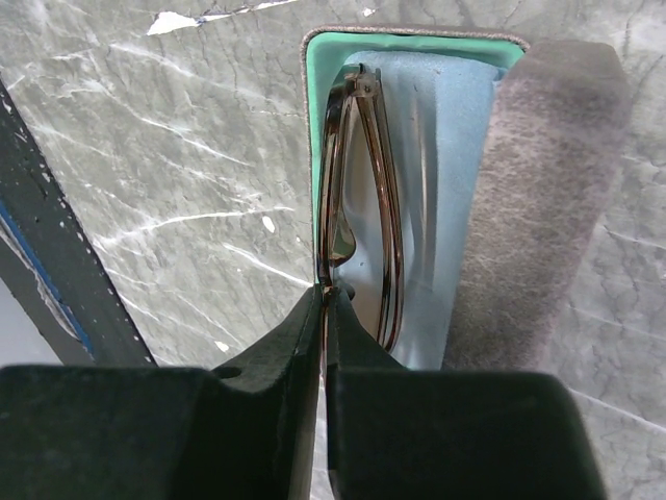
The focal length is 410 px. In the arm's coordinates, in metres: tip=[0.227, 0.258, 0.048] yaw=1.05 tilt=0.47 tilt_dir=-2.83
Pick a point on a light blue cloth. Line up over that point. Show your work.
Light blue cloth: pixel (438, 96)
Where the gripper would land: (339, 277)
Error right in the image ≈ 0.028 m
Error up in the image ≈ 0.068 m
Image right, in the arm's axes = (cos(yaw), sin(yaw)) = (cos(1.05), sin(1.05)) = (0.498, 0.867)
Image up, in the arm's axes = (-sin(yaw), cos(yaw)) = (-0.867, 0.498)
Move = error right · image right + error up · image up = 0.028 · (0.498, 0.867) + 0.068 · (-0.867, 0.498) = (-0.045, 0.058) m
Target = tip + move = (0.227, 0.258) + (-0.045, 0.058) = (0.182, 0.316) m
Distance to move = √((-0.045)² + 0.058²) = 0.073 m
Lined up before moving (within 0.02 m)? 0.073 ≥ 0.02, so no
